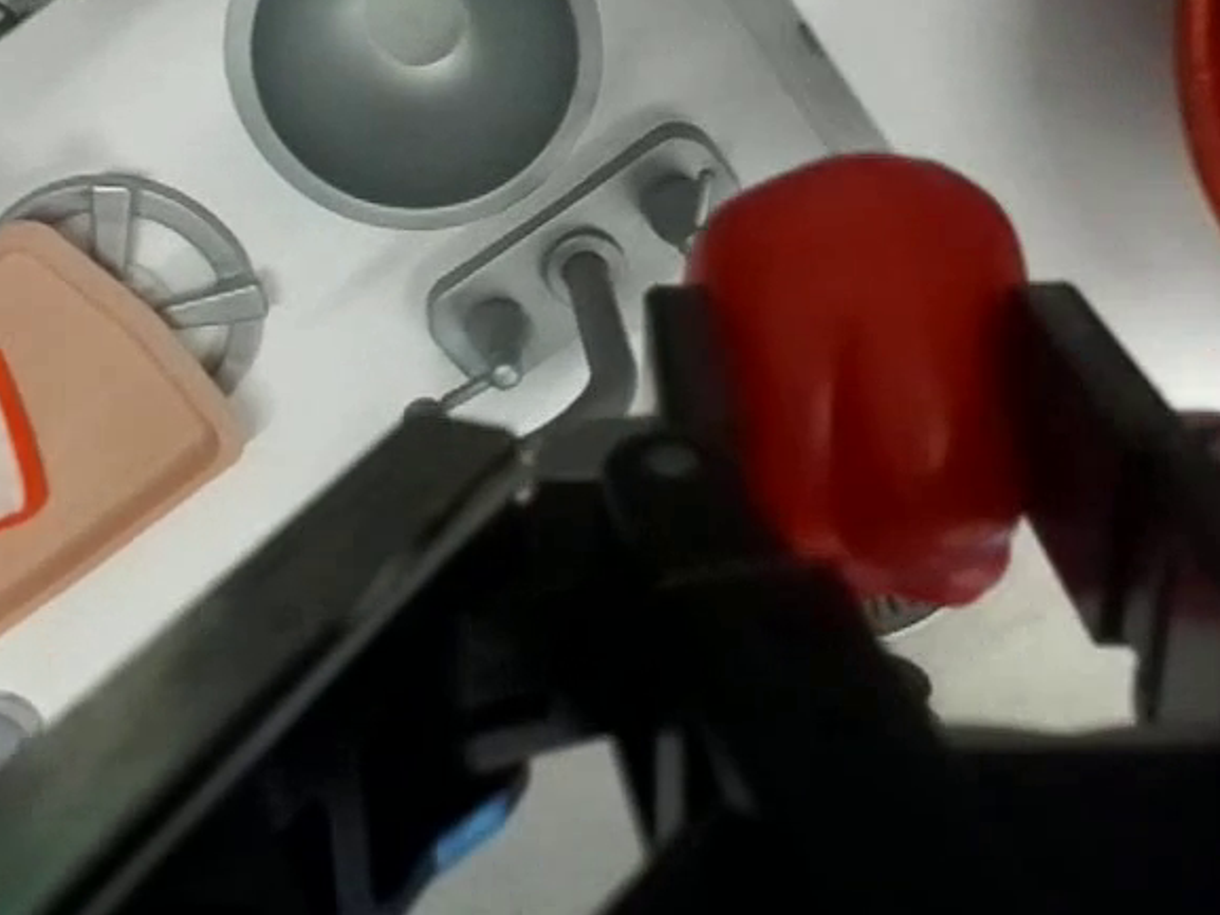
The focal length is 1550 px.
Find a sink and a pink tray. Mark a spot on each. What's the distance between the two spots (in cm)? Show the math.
Sink: at (415, 51), depth ≈ 69.4 cm
Pink tray: at (100, 379), depth ≈ 69.9 cm
Difference in the image plane ≈ 20.5 cm
Depth difference = 69.9 − 69.4 = 0.5 cm
Straight-line distance = √(difference in the image plane² + depth difference²) = √(20.5² + 0.5²) = 20.5 cm
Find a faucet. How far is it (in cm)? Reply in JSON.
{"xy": [593, 315], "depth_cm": 66.0}
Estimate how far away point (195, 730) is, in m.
0.094
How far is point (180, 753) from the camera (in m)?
0.092
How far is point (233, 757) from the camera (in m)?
0.092
